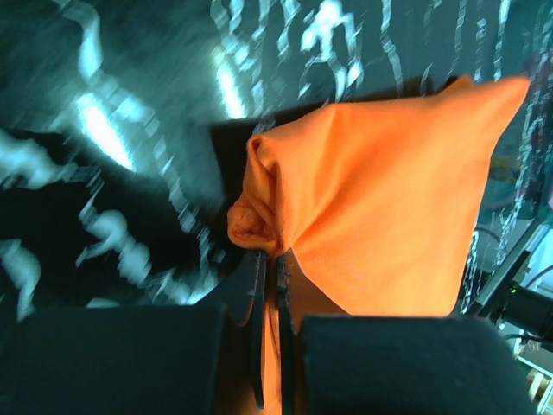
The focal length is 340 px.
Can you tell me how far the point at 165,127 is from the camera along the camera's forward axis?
0.365ft

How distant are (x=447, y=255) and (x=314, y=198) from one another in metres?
0.154

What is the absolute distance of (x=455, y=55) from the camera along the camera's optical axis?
0.219m

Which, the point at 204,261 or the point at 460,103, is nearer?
the point at 204,261

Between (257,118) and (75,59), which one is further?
(257,118)

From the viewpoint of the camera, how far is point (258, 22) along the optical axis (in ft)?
0.398

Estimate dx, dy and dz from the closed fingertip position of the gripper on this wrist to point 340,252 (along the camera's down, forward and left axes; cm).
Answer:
(0.0, 1.2, -3.2)

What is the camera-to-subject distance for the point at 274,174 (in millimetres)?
123

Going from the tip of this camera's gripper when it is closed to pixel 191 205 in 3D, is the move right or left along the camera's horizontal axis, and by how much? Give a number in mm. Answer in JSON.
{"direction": "left", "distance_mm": 31}

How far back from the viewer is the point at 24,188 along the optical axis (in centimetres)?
9.1

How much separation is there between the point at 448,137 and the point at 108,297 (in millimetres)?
188

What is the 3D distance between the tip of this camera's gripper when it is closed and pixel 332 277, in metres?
0.033

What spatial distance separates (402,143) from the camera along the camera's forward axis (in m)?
0.168

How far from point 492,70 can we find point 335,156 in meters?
0.206

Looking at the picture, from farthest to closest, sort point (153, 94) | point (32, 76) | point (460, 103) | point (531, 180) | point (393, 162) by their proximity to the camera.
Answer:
point (531, 180)
point (460, 103)
point (393, 162)
point (153, 94)
point (32, 76)

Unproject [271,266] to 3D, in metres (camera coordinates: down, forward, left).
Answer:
(0.021, 0.126, 0.002)

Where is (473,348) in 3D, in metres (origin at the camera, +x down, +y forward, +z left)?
(0.013, 0.031, -0.018)

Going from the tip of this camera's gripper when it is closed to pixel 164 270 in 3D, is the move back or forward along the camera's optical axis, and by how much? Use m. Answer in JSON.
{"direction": "back", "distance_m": 0.022}

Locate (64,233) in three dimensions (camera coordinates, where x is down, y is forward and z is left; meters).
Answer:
(0.007, 0.101, 0.065)

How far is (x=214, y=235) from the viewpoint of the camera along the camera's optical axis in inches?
5.43

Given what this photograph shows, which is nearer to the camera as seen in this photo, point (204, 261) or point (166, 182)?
point (166, 182)

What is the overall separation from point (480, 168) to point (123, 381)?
0.266 m

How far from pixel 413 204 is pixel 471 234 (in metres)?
0.105

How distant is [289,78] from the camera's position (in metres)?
0.138

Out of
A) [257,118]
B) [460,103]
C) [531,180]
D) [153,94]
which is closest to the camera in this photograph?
[153,94]

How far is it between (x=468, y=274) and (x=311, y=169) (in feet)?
1.151

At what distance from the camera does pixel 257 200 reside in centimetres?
12.7
